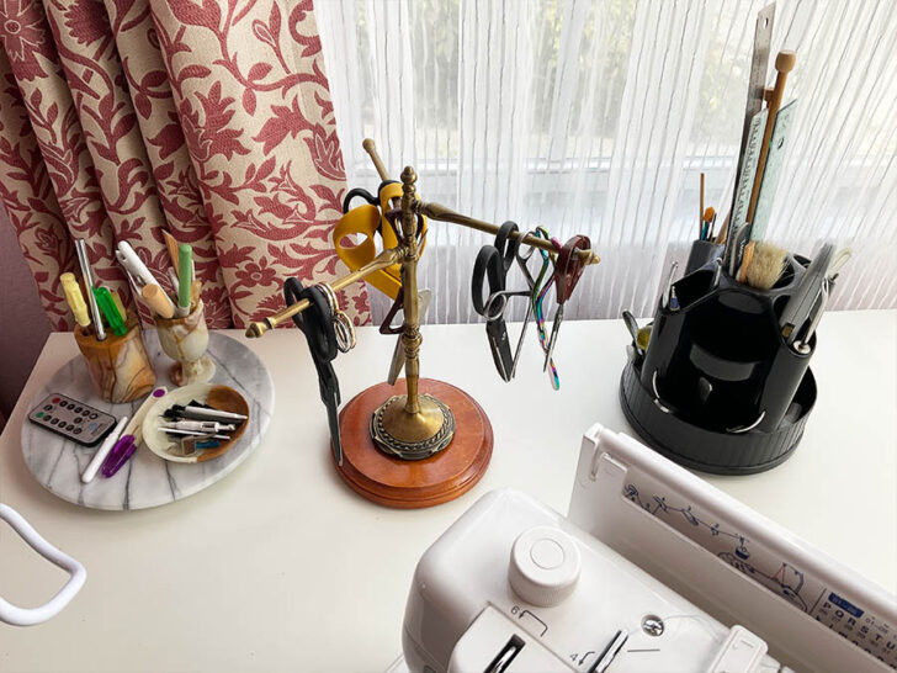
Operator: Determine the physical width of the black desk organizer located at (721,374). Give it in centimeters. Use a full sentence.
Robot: The width of the black desk organizer located at (721,374) is 21.0 cm.
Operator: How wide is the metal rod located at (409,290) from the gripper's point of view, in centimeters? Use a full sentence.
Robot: The real width of the metal rod located at (409,290) is roughly 1.5 cm.
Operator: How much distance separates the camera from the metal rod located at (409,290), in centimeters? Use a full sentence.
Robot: The metal rod located at (409,290) appears at a camera distance of 103.0 cm.
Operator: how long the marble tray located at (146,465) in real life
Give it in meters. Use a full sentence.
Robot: The length of the marble tray located at (146,465) is about 0.290 m.
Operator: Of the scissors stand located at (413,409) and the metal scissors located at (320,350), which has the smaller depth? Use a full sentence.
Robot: In the comparison between the scissors stand located at (413,409) and the metal scissors located at (320,350), the closer to the camera is the metal scissors.
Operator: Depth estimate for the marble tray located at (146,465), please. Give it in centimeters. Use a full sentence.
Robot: The z-distance from the camera to the marble tray located at (146,465) is 112.8 cm.
